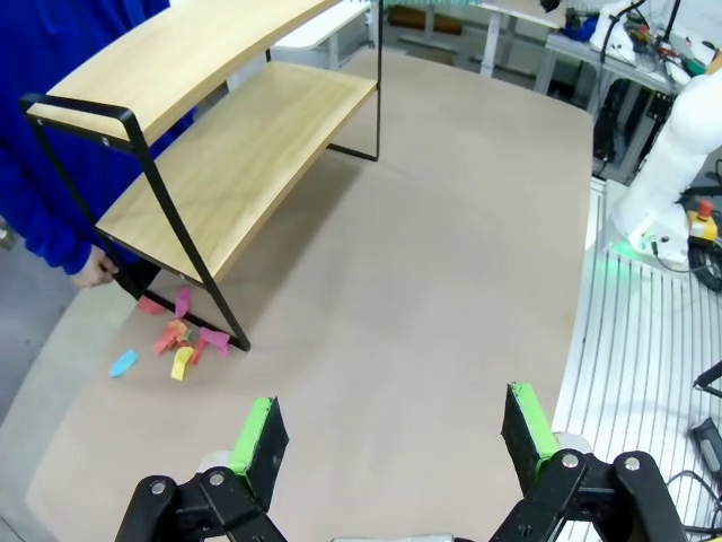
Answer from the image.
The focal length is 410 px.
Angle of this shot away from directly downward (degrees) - 34 deg
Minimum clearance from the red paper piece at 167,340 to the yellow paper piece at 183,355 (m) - 0.016 m
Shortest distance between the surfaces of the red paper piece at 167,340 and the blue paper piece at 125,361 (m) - 0.029 m
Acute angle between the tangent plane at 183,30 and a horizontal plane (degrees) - 0 deg
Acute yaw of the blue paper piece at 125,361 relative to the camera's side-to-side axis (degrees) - 51 deg
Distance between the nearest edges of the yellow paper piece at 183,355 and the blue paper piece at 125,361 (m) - 0.065 m
